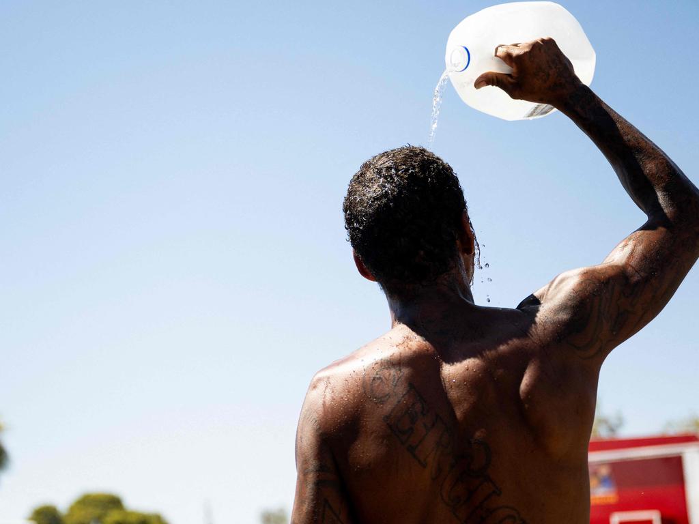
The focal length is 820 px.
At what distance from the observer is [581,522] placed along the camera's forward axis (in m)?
2.17

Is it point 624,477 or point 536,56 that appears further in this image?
point 624,477

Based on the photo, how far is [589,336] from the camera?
2.21 meters

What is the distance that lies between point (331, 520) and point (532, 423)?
0.57 metres

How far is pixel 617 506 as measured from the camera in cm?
1305

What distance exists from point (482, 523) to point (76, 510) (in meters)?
58.2

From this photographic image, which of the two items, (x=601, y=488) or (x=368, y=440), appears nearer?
(x=368, y=440)

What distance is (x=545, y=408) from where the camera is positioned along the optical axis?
6.84ft

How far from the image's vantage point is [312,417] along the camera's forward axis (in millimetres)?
2199

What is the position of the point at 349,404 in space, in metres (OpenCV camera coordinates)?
(0.00, 0.38, 2.17)

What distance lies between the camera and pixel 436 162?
2.40 meters

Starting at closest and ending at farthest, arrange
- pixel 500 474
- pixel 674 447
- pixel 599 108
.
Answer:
1. pixel 500 474
2. pixel 599 108
3. pixel 674 447

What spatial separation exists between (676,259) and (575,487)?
0.71 meters

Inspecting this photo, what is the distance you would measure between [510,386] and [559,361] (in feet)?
0.50

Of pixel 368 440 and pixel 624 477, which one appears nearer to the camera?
pixel 368 440

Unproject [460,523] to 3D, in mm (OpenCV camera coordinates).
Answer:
(285, 672, 2104)

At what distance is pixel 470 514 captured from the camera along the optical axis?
6.92 ft

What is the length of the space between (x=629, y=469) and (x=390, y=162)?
12.1 m

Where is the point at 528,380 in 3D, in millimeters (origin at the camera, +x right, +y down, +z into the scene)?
(461, 306, 2119)

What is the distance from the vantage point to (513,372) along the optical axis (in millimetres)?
2137

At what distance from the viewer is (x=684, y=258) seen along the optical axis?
2.34 meters

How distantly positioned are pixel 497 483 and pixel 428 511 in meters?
0.19

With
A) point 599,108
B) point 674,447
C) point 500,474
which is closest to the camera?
point 500,474
